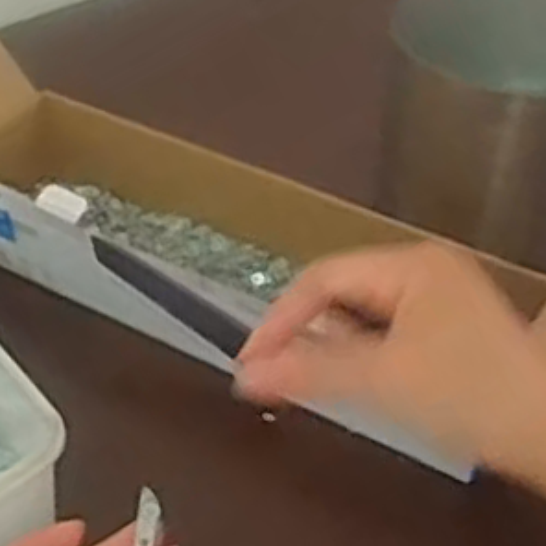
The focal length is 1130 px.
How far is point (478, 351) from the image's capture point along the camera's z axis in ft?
1.370

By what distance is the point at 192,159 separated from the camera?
658 millimetres

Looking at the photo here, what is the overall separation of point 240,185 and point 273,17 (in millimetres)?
317

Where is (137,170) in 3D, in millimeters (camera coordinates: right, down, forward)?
(-83, -62, 689)

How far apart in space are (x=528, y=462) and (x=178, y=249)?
304 millimetres

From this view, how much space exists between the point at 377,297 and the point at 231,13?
547mm

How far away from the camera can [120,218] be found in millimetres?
690

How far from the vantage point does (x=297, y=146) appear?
956mm

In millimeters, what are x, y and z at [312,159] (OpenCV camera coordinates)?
(33, -95, 958)

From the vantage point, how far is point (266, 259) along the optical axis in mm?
648

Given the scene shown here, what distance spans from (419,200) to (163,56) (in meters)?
0.333

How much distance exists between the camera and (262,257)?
648 millimetres

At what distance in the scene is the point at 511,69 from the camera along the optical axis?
73.5 cm

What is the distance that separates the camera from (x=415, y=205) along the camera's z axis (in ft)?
2.225

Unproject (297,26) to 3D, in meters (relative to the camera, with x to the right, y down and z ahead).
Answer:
(0.019, -0.198, 0.924)

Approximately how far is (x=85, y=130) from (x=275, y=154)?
0.955 feet

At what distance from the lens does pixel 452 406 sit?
417mm

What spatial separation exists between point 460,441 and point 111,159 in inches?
13.94
